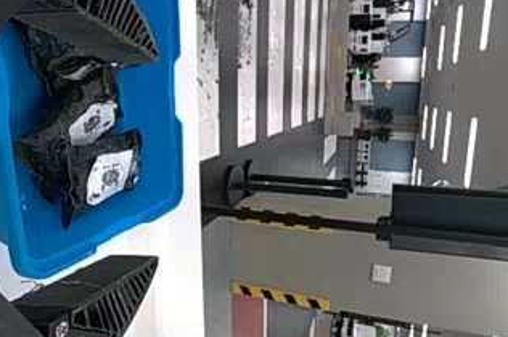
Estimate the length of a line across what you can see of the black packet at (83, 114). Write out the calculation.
True size ≈ 13.2 cm
Edge pixels: (33, 174), (115, 77)
Size in pixels = √((115 - 33)² + (174 - 77)²) = 127 px
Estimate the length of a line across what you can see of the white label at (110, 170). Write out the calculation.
True size ≈ 5.9 cm
Edge pixels: (99, 203), (117, 153)
Size in pixels = √((117 - 99)² + (203 - 153)²) = 53 px
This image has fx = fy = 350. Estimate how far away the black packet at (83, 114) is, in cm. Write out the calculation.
Distance from the camera = focal length × true size / size in pixels = 350 × 13.2 / 127 = 36.4 cm
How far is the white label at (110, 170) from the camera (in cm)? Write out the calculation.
Distance from the camera = focal length × true size / size in pixels = 350 × 5.9 / 53 = 39.0 cm
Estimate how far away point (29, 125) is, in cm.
34.8
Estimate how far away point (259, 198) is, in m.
2.970
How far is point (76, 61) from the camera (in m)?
0.336
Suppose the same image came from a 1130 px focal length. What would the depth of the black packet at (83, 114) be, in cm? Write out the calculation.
Distance from the camera = focal length × true size / size in pixels = 1130 × 13.2 / 127 = 117.4 cm
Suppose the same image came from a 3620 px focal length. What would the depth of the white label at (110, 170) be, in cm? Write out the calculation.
Distance from the camera = focal length × true size / size in pixels = 3620 × 5.9 / 53 = 403.0 cm
